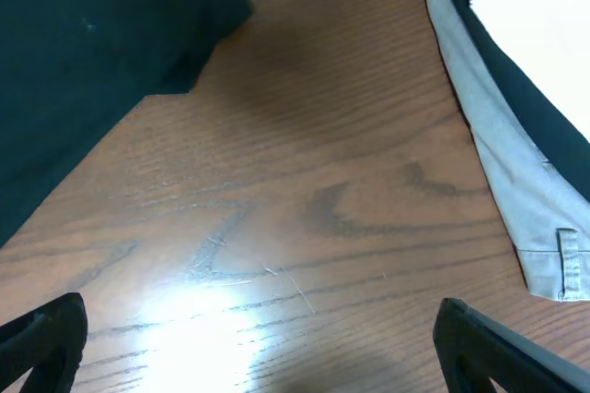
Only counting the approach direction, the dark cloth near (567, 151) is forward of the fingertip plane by 15 cm.
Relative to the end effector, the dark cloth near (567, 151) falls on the right.
